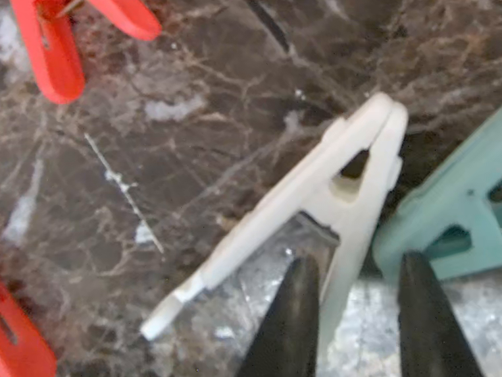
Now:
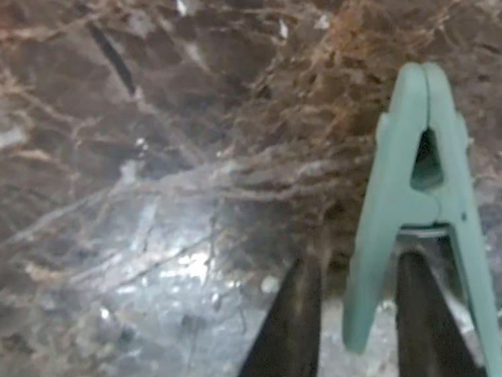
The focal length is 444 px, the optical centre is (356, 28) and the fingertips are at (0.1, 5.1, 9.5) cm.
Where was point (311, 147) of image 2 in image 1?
[450, 76]
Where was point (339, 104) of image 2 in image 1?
[471, 32]
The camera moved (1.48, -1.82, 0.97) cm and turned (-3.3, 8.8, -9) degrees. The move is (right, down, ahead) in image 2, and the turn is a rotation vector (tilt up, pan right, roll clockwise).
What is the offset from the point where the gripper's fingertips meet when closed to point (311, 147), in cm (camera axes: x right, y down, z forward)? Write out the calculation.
In image 1: (450, 76)
Lens distortion: small
With the camera's turn undone = (450, 76) rotated by (3.3, -8.8, 9) degrees = (374, 58)
Shift in y = 58 - 147 = -89 px
Pixels from centre = 58 - 28 = 30 px
Depth = (focal length × move down - pixels from centre × move ahead) / shift = (444 × (-1.82) - 30 × 0.97) / (-89) = (-808.08 - 29.1) / (-89) = -837.18 / (-89) = 9.4 cm
Right of the camera ≈ -0.9 cm
Down from the camera ≈ 2.3 cm
From the fingertips = (right, down, depth) - fingertips = (-0.9, 2.3, 9.4) - (0.1, 5.1, 9.5) = (-1.0, -2.8, -0.1) cm
Between the fingers? no
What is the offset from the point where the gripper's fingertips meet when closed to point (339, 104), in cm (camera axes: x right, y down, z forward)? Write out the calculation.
In image 1: (471, 32)
Lens distortion: small
With the camera's turn undone = (471, 32) rotated by (3.3, -8.8, 9) degrees = (401, 19)
Shift in y = 19 - 104 = -85 px
Pixels from centre = 19 - 28 = -9 px
Depth = (focal length × move down - pixels from centre × move ahead) / shift = (444 × (-1.82) - (-9) × 0.97) / (-85) = (-808.08 - (-8.73)) / (-85) = -799.35 / (-85) = 9.4 cm
Right of the camera = (x - centre x) × depth / focal length = (339 - 356) × 9.4 / 444 = -0.4 cm
Down from the camera = (y - centre y) × depth / focal length = (104 - 28) × 9.4 / 444 = 1.6 cm
From the fingertips = (right, down, depth) - fingertips = (-0.4, 1.6, 9.4) - (0.1, 5.1, 9.5) = (-0.5, -3.5, -0.1) cm
Between the fingers? no
